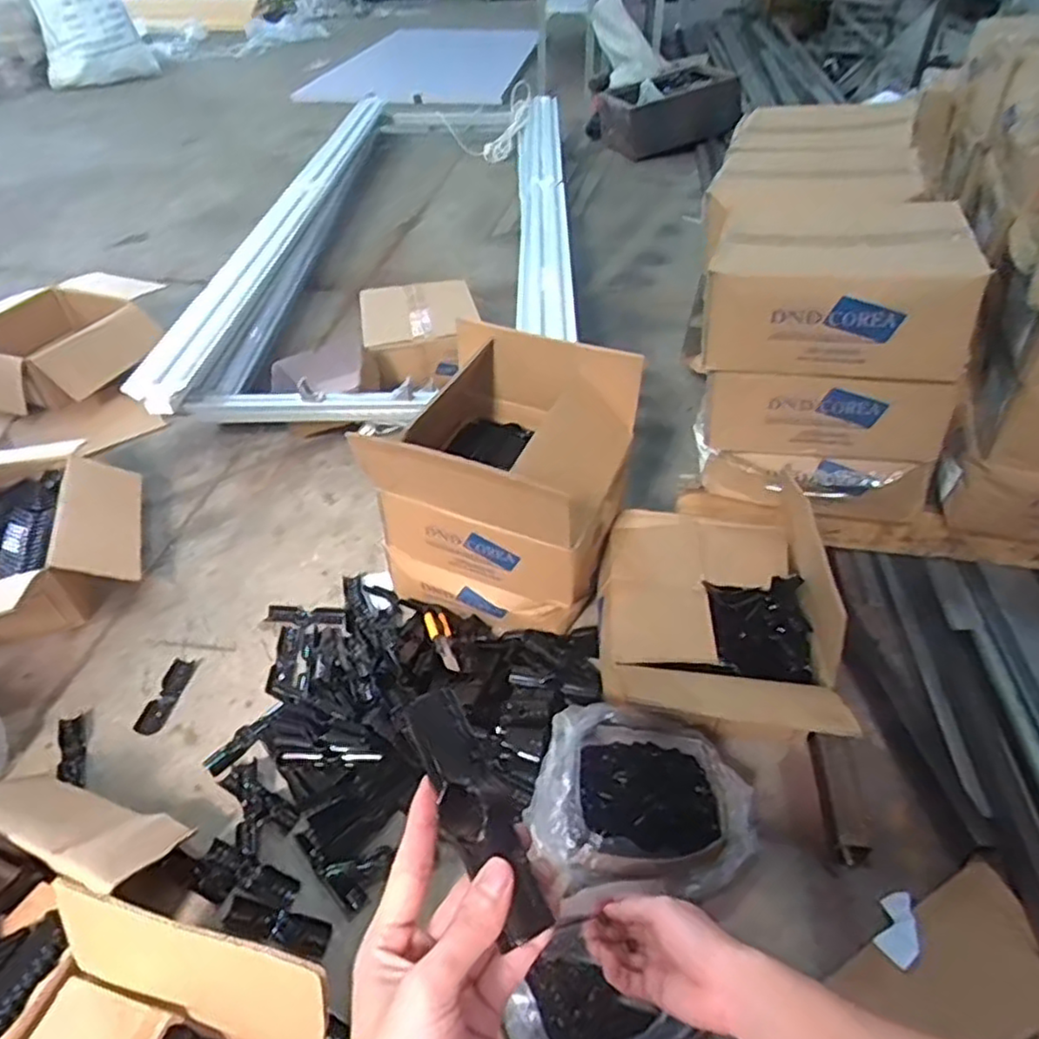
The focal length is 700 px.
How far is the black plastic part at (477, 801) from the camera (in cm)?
36.6
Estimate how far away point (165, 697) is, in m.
1.057
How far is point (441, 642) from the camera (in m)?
1.051
